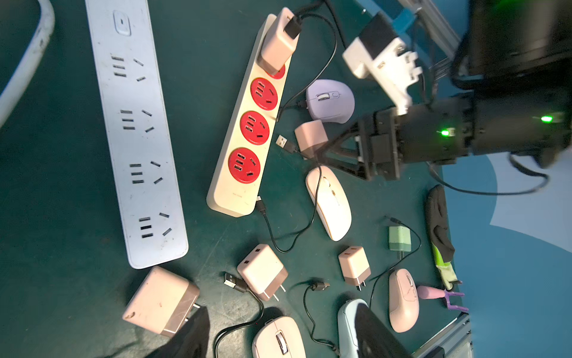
Input: To get the red-socket power strip located at x=247, y=130 to the pink mouse located at x=278, y=338, which way does it have to go in the frame: down or up?
Output: down
Input: If the gripper heads right from where it is now, is it moving away from the red-socket power strip located at x=247, y=130? Yes or no?
Output: yes
Input: Would the gripper fingertips undershoot the pink mouse located at x=278, y=338 given a forward move of 45 mm? Yes or no?
Output: yes
Input: Would the fingertips overshoot the level of the red-socket power strip located at x=247, y=130 were the gripper moved 90 mm forward along its axis? Yes or no?
Output: no
